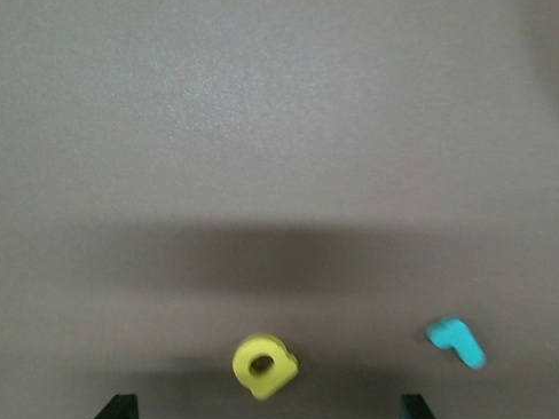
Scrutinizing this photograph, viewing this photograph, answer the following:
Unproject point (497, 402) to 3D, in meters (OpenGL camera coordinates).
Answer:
(0.107, -0.094, -0.206)

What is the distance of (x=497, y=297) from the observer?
202 mm

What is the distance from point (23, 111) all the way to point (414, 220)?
171 mm

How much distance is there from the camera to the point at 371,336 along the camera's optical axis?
0.201m

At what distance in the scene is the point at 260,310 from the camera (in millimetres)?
198

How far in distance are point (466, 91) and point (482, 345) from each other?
0.118 meters

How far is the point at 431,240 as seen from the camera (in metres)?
0.198

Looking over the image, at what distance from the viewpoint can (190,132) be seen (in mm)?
190

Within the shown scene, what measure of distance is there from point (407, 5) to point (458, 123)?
54 mm

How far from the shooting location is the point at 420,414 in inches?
5.01

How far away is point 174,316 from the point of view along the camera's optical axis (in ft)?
0.645

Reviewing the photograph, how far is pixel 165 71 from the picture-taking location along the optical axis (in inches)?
7.38

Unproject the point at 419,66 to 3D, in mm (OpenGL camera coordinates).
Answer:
(60, 61, -191)

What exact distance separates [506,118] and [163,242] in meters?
0.161

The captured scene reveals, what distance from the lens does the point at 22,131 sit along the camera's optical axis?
0.188m

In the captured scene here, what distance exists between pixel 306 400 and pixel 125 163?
0.439 ft

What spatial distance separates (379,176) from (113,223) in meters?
0.117

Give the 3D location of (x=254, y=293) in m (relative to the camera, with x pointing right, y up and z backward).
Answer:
(-0.011, -0.038, -0.197)
